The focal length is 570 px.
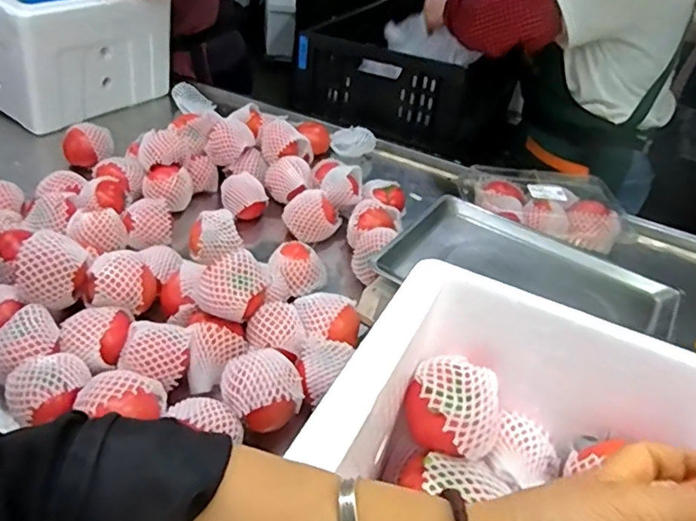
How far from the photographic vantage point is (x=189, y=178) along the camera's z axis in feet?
3.19

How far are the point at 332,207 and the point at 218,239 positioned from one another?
0.694 feet

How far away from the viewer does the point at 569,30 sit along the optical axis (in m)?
1.06

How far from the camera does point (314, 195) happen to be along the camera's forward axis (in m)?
0.95

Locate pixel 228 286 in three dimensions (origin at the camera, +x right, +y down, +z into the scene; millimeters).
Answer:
(-143, 29, 670)

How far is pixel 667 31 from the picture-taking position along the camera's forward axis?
112.2 centimetres

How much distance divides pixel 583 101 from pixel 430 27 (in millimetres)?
377

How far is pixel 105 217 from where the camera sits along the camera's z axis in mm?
824

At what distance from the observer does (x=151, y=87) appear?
134.6 centimetres

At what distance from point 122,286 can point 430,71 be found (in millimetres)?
830

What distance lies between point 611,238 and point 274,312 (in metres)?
0.63

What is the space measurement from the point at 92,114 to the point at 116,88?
82 mm

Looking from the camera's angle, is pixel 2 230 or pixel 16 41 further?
pixel 16 41

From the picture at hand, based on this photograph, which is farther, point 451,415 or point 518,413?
point 518,413

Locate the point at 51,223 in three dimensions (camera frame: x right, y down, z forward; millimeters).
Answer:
(-438, -56, 816)

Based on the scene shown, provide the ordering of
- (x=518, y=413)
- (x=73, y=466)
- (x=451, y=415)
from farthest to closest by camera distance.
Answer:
(x=518, y=413)
(x=451, y=415)
(x=73, y=466)

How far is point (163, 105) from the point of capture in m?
1.39

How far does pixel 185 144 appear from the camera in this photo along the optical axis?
3.297ft

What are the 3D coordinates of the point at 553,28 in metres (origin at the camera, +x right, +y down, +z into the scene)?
(0.378, -0.434, 1.061)

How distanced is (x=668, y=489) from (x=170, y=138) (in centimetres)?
92.2

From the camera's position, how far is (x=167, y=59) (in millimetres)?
1319

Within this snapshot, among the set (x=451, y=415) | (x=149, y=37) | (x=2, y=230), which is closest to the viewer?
(x=451, y=415)

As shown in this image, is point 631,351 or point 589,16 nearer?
point 631,351
